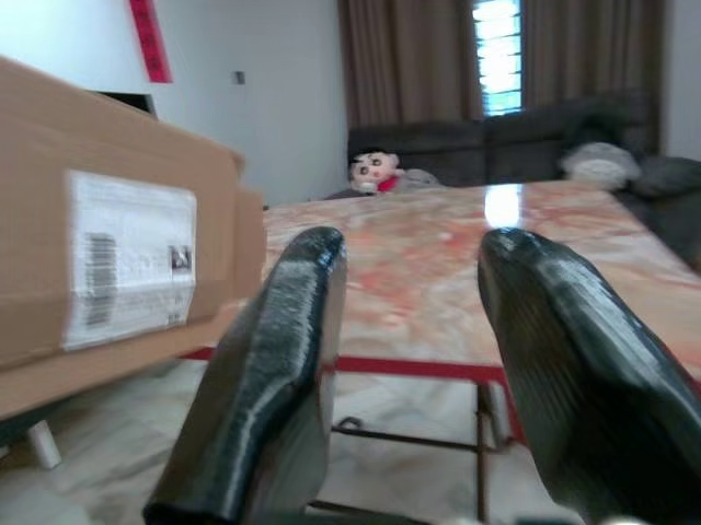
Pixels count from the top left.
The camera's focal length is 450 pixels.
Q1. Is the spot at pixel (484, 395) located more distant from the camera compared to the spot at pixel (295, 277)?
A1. yes

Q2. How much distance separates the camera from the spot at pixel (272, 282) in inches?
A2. about 2.7 in

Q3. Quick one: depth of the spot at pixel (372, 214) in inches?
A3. about 36.8 in

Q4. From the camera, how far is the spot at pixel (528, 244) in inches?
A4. about 3.1 in

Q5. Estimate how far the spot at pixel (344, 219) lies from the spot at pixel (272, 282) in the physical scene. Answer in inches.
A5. about 34.5 in

